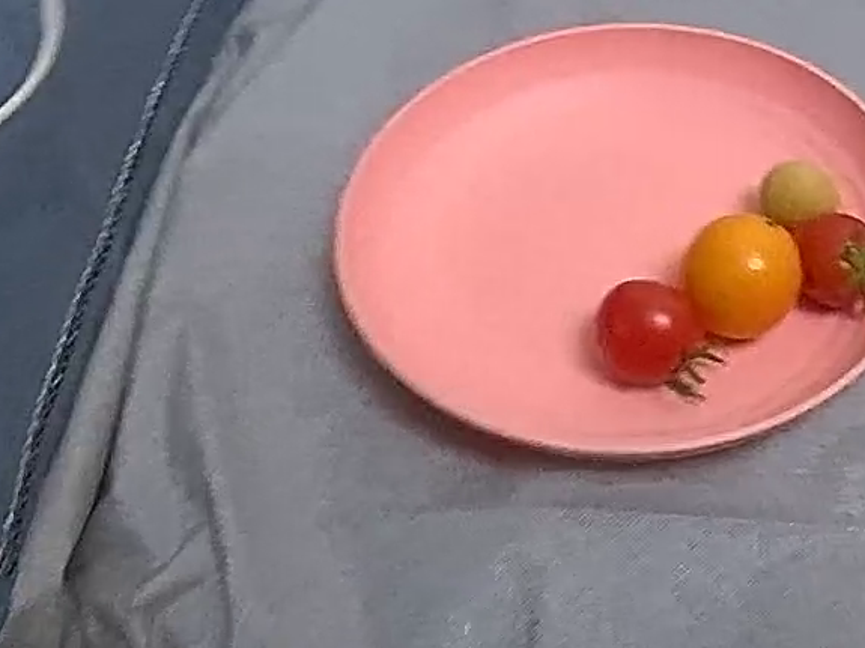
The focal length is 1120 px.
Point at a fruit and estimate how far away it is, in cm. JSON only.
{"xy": [746, 262], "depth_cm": 33.2}
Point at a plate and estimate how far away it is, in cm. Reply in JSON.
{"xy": [561, 167], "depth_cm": 40.2}
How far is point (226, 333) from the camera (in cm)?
38.0
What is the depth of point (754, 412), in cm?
33.5
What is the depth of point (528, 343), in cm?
36.3
